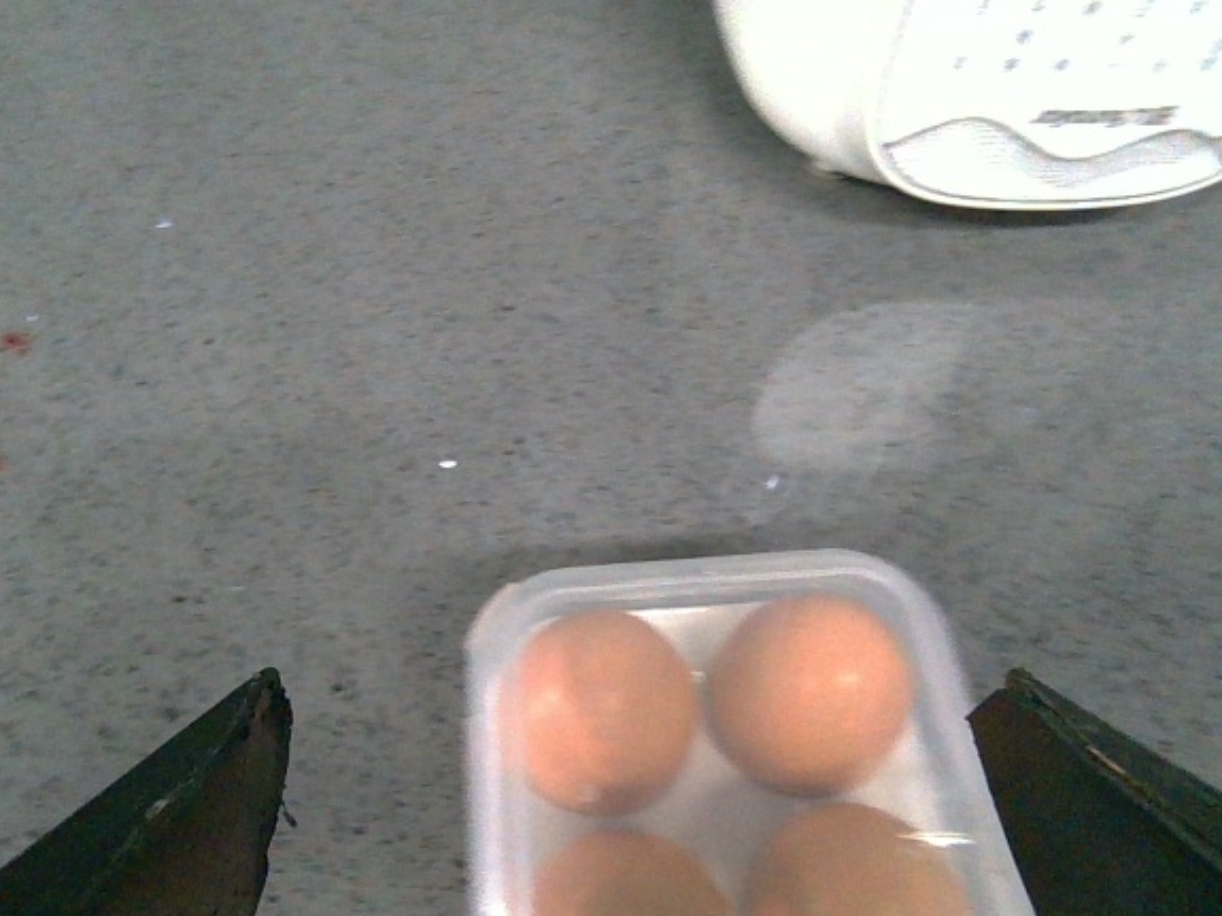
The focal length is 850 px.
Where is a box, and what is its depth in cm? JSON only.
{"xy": [732, 834], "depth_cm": 16.7}
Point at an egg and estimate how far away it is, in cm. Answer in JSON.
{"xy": [812, 679], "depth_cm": 16.4}
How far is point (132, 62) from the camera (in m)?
0.370
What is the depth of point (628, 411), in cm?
26.9
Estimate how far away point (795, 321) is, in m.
0.292
